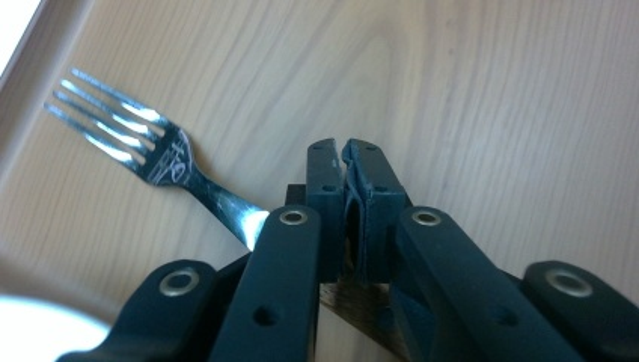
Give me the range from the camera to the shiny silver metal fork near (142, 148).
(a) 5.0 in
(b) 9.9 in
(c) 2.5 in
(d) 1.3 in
(a) 5.0 in
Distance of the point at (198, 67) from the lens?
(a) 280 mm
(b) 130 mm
(b) 130 mm
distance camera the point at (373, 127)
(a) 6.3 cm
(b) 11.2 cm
(b) 11.2 cm
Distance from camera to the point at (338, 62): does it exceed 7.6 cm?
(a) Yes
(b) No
(a) Yes
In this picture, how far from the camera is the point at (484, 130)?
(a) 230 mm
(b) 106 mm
(b) 106 mm
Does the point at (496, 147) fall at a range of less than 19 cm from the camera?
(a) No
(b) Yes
(b) Yes
